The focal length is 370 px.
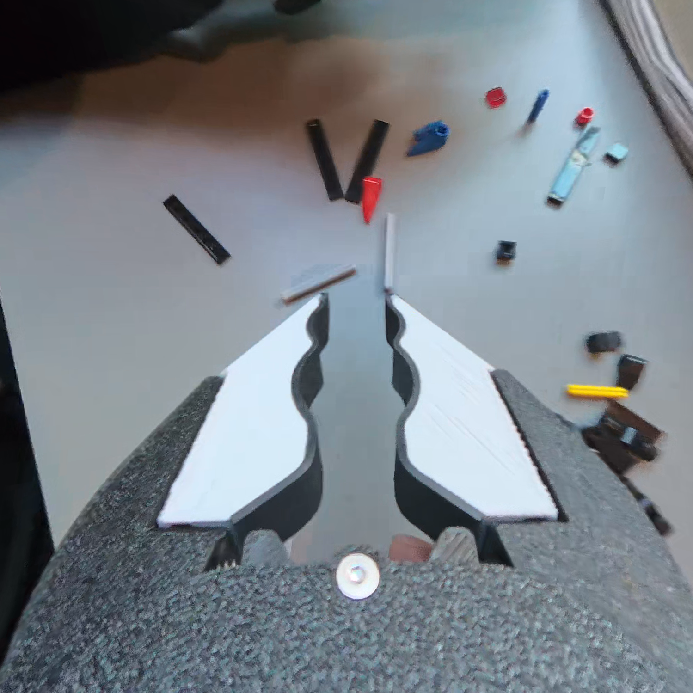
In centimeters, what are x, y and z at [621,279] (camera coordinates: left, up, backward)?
(-13.1, 3.2, -17.1)

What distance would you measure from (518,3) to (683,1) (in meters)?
0.079

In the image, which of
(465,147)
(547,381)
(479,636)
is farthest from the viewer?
(465,147)

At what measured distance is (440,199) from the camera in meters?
0.188

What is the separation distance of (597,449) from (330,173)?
0.181m

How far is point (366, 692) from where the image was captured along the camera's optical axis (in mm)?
43

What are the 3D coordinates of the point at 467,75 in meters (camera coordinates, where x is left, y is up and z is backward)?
(-0.067, 0.150, -0.199)

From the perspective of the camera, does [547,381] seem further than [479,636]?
Yes

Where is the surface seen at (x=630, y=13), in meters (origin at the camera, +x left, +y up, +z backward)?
(-0.147, 0.172, -0.182)

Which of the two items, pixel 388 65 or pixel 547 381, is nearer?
pixel 547 381

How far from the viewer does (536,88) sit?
19.3 cm

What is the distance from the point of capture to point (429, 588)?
0.167 ft

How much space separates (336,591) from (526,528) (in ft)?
0.109

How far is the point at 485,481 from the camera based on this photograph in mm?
69

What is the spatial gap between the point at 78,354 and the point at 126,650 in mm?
187

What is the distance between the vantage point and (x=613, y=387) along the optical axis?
16.3 cm

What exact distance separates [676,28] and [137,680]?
0.296 meters

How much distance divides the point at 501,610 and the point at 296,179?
7.91 inches

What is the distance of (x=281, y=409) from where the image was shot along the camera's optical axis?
0.085 metres

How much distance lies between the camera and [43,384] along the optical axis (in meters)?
0.194

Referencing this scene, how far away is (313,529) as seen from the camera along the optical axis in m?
0.168

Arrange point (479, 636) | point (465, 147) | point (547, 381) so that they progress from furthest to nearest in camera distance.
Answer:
point (465, 147)
point (547, 381)
point (479, 636)
